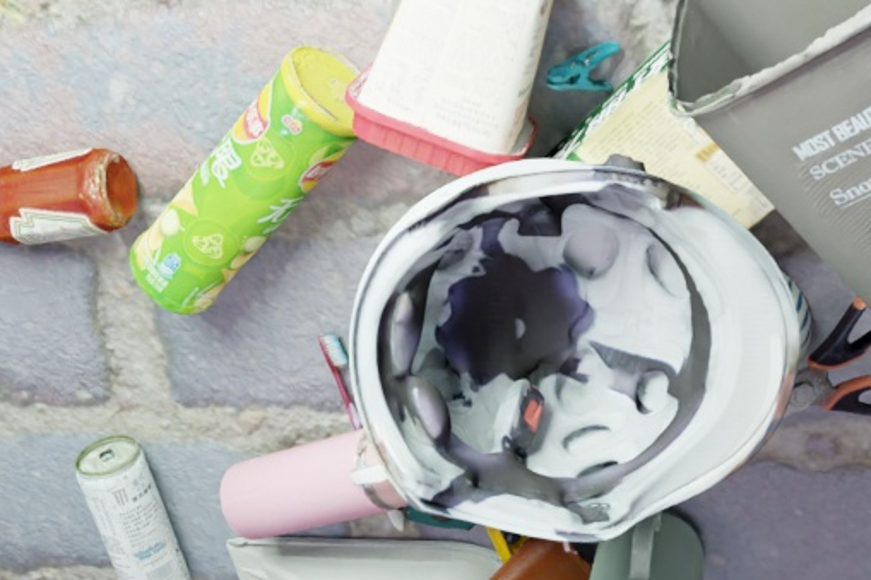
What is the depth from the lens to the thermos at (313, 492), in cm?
119.1
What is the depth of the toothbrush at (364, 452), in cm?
121.8
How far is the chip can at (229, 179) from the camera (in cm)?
108.3
